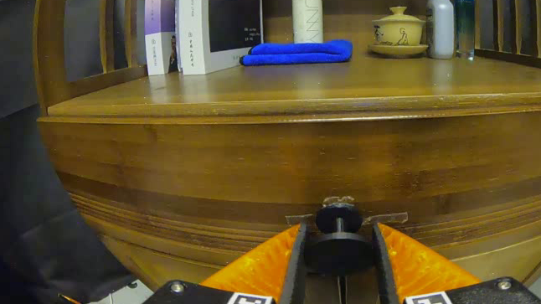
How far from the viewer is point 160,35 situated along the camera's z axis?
31.8 cm

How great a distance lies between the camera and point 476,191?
0.422 feet

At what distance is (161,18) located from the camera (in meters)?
0.308

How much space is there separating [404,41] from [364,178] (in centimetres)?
27.6

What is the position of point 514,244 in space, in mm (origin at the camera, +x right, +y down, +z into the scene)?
(178, 96, 139)

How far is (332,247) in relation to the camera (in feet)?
0.394

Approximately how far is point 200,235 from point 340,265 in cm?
9.9

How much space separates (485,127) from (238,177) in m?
0.139

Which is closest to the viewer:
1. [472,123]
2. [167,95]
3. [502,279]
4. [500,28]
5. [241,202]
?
[502,279]

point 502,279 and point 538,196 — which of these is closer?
point 502,279

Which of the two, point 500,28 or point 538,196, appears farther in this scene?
point 500,28

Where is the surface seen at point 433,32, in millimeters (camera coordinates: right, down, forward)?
(218, -188, 294)

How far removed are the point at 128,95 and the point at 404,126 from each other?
0.199 meters

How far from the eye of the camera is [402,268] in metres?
0.093

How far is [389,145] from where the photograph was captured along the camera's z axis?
127 millimetres

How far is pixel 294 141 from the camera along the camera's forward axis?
0.136 meters

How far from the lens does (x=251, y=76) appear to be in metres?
0.232
